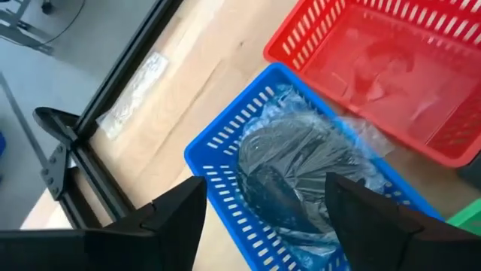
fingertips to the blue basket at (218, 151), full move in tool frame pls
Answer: Left: 31 mm, down: 27 mm, forward: 96 mm
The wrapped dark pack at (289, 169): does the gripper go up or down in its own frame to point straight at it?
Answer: Down
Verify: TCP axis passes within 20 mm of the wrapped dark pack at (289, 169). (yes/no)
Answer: No
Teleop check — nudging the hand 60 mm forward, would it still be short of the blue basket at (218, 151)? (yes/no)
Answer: Yes
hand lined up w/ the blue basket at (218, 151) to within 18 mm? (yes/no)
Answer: No
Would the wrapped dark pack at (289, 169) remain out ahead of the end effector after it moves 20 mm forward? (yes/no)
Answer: Yes
